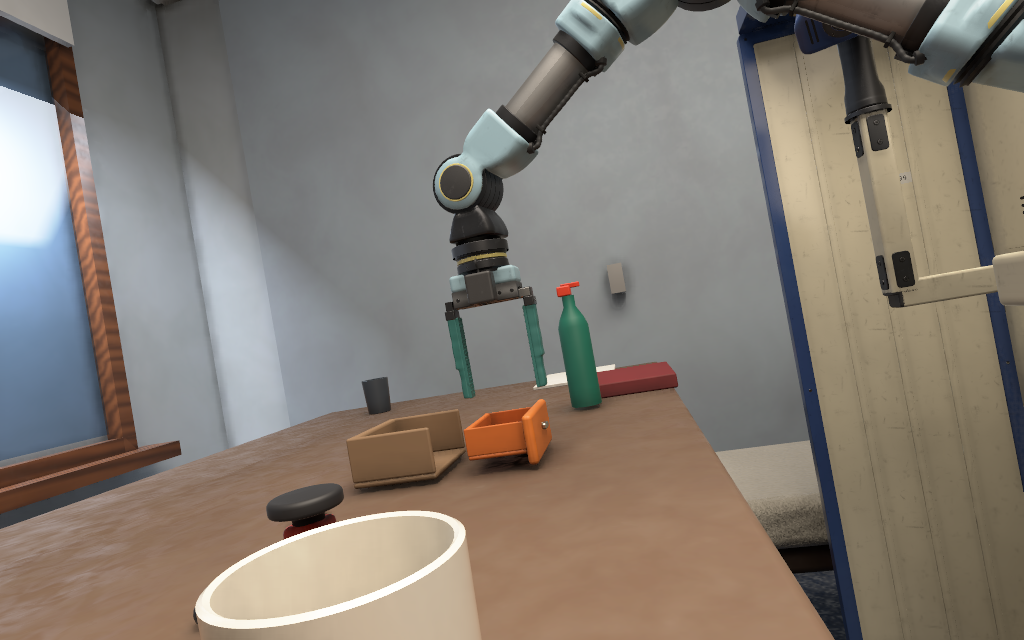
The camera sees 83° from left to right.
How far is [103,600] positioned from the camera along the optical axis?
1.527 feet

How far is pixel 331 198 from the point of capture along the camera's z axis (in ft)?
7.433

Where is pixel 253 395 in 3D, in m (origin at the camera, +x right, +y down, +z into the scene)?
(-1.092, 0.319, 2.425)

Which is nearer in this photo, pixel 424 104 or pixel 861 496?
pixel 861 496

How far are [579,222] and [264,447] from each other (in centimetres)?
130.7

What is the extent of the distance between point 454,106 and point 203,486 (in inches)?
65.86

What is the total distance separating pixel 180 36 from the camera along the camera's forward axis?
2462mm

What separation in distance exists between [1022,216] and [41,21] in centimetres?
257.8

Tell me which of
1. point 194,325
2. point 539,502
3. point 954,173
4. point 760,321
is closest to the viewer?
point 539,502

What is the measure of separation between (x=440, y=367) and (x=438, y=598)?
2032 millimetres

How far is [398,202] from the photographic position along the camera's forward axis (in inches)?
87.10

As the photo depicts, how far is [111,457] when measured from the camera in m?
1.808

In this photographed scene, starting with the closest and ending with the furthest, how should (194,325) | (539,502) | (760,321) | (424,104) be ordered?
(539,502)
(760,321)
(424,104)
(194,325)

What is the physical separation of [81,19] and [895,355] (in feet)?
9.017

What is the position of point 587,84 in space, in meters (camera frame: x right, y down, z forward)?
(0.272, -0.847, 2.067)

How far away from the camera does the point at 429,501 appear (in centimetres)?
58.8

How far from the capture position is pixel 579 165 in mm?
2078

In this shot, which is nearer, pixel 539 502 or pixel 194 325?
pixel 539 502

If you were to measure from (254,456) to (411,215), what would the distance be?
4.163ft

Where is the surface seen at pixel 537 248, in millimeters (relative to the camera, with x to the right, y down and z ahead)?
(94, -263, 2112)

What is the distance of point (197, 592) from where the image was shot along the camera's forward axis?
17.58 inches

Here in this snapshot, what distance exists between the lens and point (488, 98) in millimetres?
2137

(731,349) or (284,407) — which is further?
(284,407)
